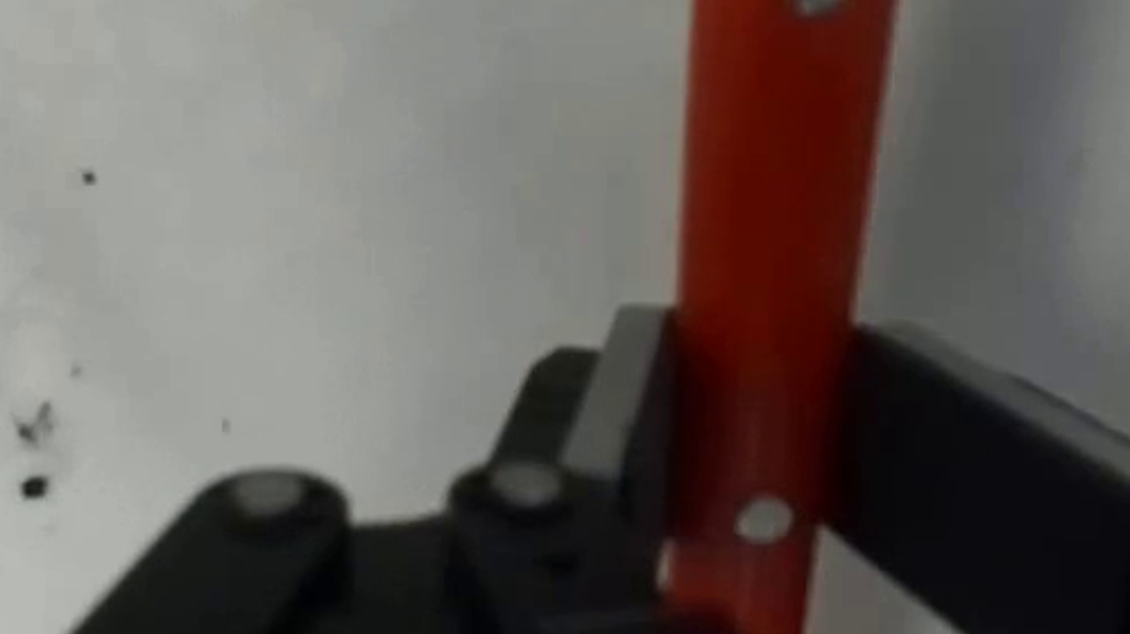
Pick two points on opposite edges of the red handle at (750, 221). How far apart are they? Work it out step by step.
Real span: about 1.6 cm
Opposite edges: (686, 215), (863, 234)
Span in pixels = sqrt((863 - 686)^2 + (234 - 215)^2) = 178 px
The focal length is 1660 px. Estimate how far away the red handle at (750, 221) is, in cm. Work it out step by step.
Distance from the camera = focal length * real span / span in pixels = 1660 * 1.6 / 178 = 14.9 cm
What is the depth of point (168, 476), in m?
0.205
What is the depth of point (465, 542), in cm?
11.8
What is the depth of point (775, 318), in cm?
15.5
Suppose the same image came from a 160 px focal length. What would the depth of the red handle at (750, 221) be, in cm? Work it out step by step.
Distance from the camera = focal length * real span / span in pixels = 160 * 1.6 / 178 = 1.4 cm
